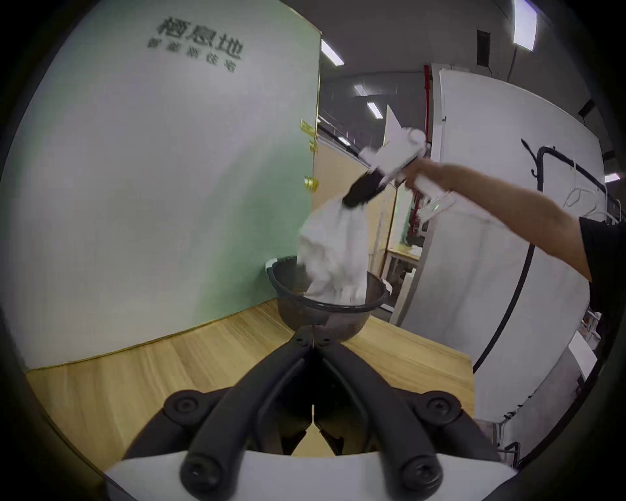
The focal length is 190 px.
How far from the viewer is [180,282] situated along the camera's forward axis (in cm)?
38.0

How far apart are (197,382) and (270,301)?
1.299 ft

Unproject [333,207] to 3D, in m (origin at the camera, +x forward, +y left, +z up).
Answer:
(0.438, -0.048, 0.104)

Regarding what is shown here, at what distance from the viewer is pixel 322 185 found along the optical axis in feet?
2.666

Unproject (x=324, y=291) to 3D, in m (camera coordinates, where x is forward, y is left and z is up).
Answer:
(0.457, -0.029, -0.100)

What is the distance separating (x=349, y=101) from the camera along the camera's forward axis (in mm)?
4857

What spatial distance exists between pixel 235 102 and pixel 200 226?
0.371 m

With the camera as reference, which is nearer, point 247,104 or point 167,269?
point 167,269

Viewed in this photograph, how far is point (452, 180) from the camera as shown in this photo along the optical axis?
0.289 m

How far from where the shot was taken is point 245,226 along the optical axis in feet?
1.715

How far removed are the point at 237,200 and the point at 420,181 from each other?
463mm

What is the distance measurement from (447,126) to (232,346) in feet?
3.948

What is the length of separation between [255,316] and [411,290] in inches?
28.70

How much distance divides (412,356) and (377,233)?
126.6 centimetres

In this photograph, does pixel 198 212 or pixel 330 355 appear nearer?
pixel 330 355

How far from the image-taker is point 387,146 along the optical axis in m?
0.319

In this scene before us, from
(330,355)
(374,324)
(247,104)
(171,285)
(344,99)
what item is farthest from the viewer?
(344,99)

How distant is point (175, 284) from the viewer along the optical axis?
37.0 centimetres

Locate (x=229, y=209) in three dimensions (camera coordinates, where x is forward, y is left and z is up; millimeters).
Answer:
(467, 231, 114)

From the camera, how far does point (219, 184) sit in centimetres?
42.8

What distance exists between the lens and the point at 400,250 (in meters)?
2.104

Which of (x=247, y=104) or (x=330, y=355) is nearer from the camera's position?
(x=330, y=355)

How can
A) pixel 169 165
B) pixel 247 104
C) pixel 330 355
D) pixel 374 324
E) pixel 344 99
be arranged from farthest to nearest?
pixel 344 99, pixel 374 324, pixel 247 104, pixel 169 165, pixel 330 355
